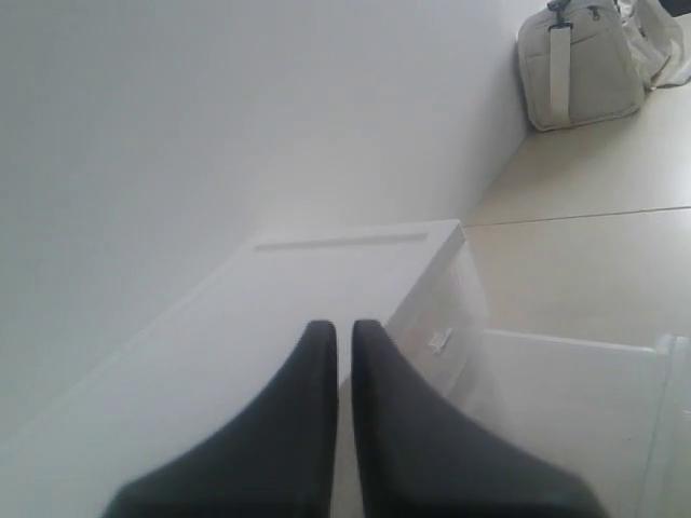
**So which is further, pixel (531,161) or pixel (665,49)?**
Pixel (665,49).

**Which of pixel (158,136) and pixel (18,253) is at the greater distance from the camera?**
Pixel (158,136).

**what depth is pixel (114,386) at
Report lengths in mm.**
Approx. 413 mm.

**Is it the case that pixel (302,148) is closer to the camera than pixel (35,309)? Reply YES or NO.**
NO.

